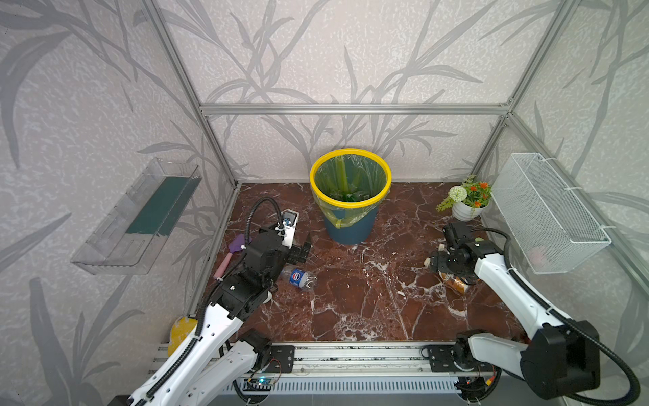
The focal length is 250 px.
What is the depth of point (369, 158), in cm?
92.3
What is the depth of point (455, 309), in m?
0.851
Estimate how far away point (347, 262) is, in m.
0.963
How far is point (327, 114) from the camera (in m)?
1.018
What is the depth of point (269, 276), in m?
0.535
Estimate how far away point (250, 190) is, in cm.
121.3
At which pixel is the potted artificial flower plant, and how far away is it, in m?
(466, 200), 0.999 m
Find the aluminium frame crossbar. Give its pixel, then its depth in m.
(223, 107), 0.973 m
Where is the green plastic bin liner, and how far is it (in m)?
(349, 178), 1.009 m
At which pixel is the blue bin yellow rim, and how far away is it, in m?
(348, 185), 1.036 m
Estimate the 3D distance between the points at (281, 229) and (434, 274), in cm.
63.4
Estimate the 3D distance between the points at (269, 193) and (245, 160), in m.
0.193
